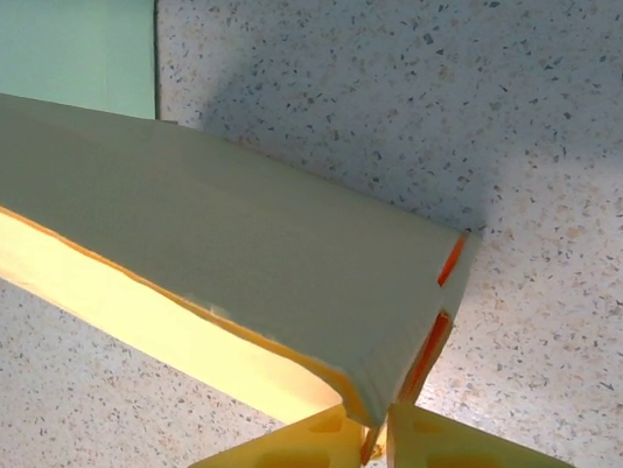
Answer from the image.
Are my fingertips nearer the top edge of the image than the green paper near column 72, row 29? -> No.
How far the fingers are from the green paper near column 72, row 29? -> Something like 28.4cm.
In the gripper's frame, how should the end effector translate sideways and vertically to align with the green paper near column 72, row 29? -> Shift 17.0cm left and 7.4cm up.
